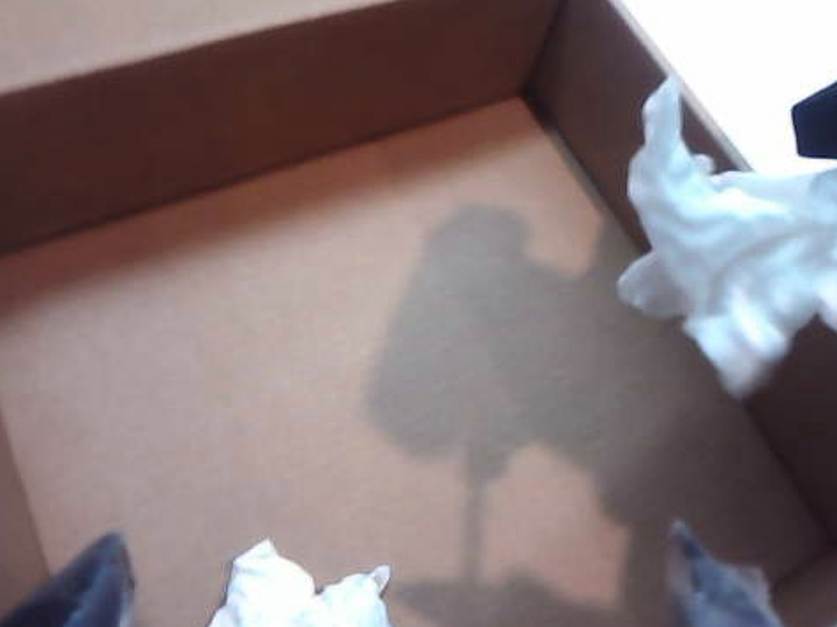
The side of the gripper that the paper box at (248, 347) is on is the left.
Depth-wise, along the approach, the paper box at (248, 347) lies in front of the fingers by 12.2 centimetres.
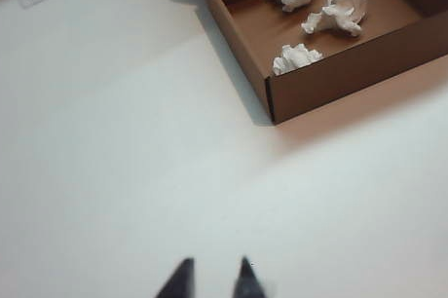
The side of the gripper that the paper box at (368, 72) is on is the right.
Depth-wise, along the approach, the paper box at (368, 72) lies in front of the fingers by 29.7 centimetres.
